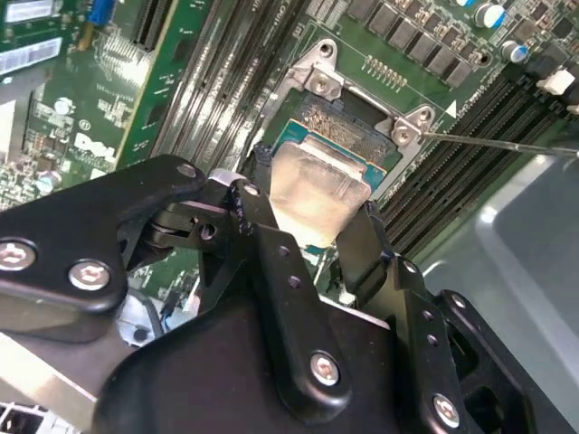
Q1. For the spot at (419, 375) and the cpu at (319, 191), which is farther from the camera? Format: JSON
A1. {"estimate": "cpu at (319, 191)"}

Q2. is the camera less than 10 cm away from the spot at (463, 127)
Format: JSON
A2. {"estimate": false}

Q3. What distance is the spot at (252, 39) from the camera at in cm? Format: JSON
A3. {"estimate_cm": 15.0}

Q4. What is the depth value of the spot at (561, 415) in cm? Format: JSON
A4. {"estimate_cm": 8.5}

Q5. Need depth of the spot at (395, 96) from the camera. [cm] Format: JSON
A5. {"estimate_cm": 16.3}

